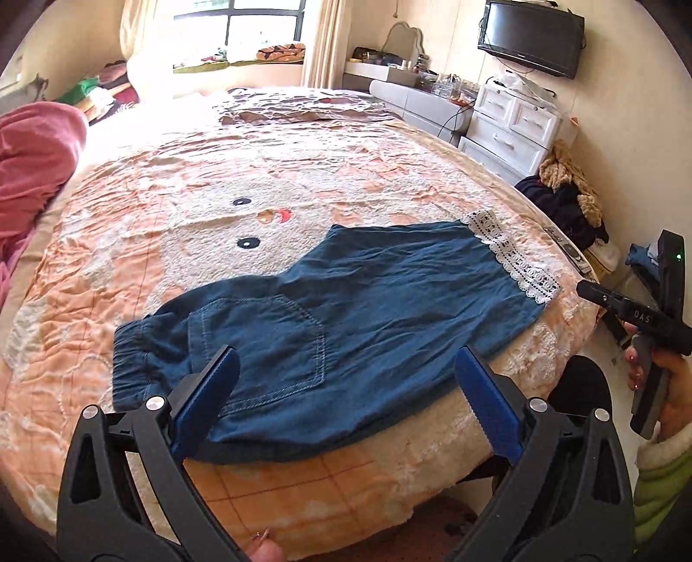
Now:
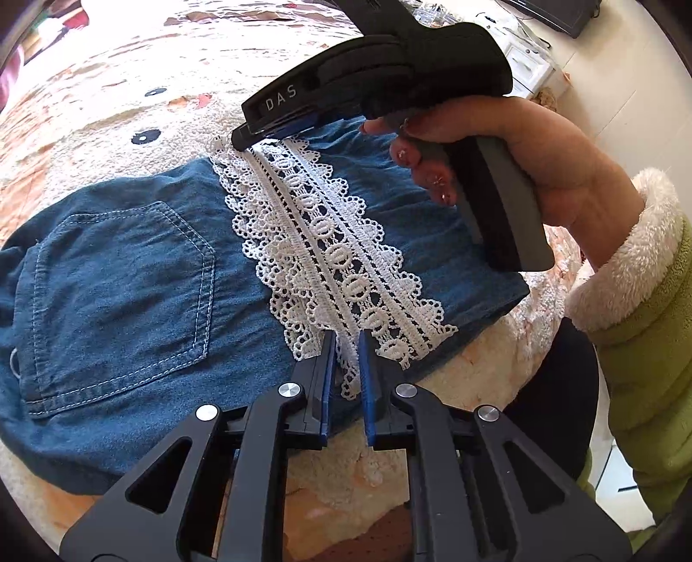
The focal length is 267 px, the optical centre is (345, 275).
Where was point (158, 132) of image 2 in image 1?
[258, 240]
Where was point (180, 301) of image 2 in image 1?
[306, 354]
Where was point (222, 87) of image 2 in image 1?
[296, 203]
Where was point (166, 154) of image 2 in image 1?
[270, 258]
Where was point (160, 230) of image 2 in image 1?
[286, 313]
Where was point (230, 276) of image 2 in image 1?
[334, 340]
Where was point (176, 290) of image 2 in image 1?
[303, 348]
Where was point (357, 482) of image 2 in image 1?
[407, 459]
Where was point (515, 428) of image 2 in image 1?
on the gripper
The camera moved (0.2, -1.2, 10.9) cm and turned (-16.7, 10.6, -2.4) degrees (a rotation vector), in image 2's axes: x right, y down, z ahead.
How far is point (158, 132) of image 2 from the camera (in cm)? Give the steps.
Match in image 1: (258, 240)
Lens distortion: too large to triangulate
Depth ≈ 17.0 cm
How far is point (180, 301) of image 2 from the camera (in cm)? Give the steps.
Match in image 1: (306, 354)
Lens distortion: too large to triangulate
Depth ≈ 10.5 cm
